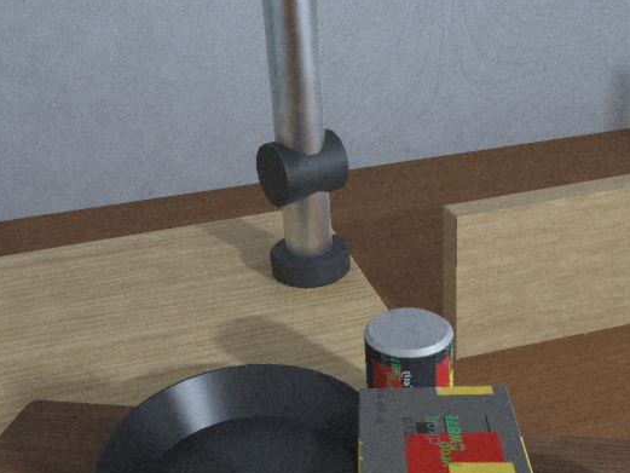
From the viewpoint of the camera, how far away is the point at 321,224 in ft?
2.928

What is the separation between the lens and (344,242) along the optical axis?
3.074 feet

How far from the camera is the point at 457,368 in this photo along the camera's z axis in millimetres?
1962

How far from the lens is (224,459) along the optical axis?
24.34 inches

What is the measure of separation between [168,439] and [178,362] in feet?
0.463

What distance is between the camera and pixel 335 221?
2.956 m

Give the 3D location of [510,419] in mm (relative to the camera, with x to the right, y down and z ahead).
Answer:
(91, 85, 331)

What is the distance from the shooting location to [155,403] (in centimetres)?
63.9

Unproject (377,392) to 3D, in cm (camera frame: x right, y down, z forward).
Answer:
(3.2, 7.9, 35.7)

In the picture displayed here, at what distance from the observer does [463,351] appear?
6.533 ft

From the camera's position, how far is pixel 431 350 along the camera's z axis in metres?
0.567

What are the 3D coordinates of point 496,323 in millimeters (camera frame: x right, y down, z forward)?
(503, 242, 1980)

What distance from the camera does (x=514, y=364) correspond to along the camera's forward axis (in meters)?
1.959
